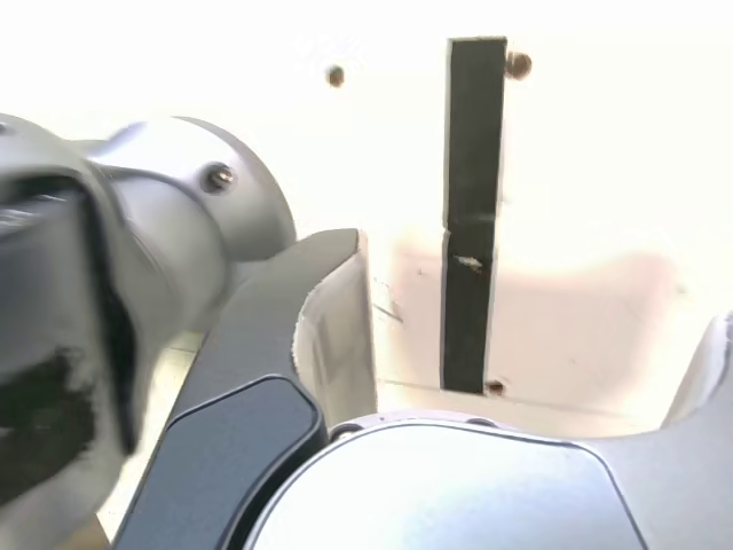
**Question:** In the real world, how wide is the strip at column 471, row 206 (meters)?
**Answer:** 0.019

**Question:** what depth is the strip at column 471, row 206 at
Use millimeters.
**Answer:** 172

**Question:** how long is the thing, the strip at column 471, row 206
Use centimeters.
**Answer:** 14.9

